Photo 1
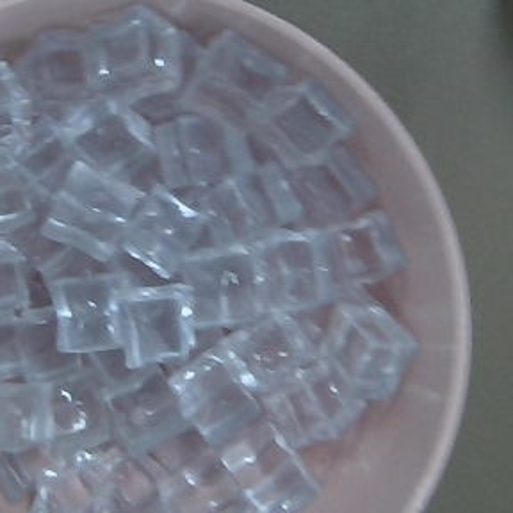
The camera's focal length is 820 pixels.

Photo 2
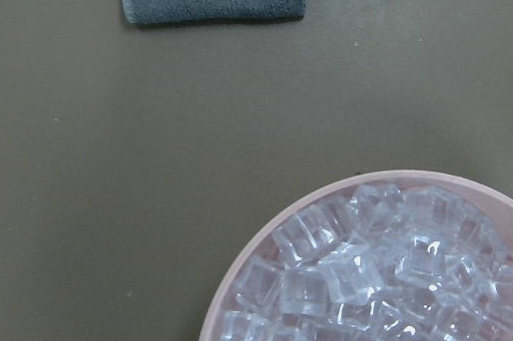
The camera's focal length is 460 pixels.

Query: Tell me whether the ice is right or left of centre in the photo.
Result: right
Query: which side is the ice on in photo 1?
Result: left
